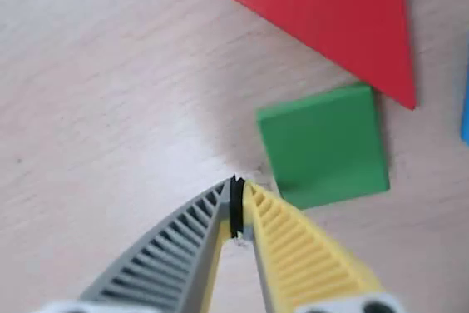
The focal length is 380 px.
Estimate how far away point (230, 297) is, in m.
0.16
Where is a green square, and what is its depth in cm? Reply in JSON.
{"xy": [324, 148], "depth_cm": 12.4}
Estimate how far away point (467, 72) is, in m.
0.12
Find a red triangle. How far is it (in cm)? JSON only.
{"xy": [333, 7], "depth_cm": 10.5}
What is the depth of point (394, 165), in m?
0.13
